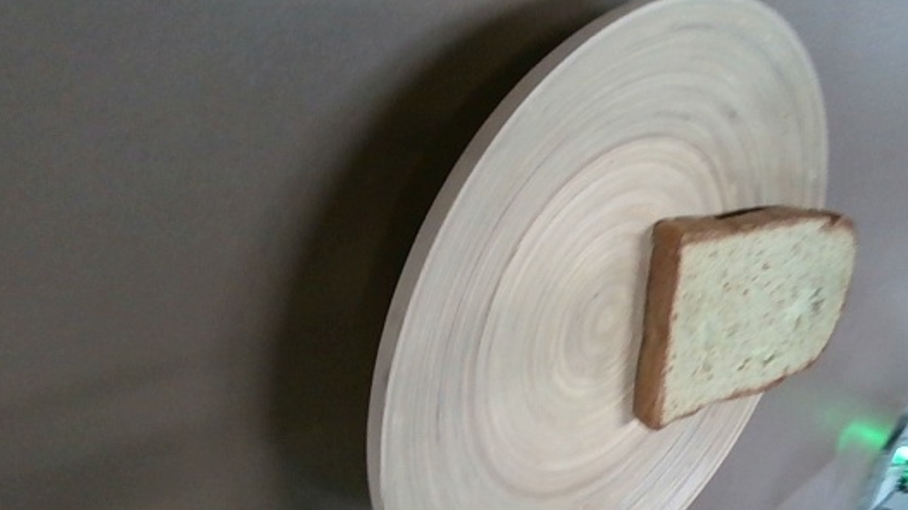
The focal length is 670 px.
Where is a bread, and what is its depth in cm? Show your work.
Location: (746, 290)
Edge pixels: (735, 397), (758, 209)
Span in the image = sqrt((758 - 735)**2 + (397 - 209)**2) = 189 px
Physical span ~ 10.9 cm
Distance = focal length * physical span / span in the image = 670 * 10.9 / 189 = 38.6 cm
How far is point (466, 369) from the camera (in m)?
0.255
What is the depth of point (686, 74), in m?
0.273
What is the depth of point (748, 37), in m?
0.278
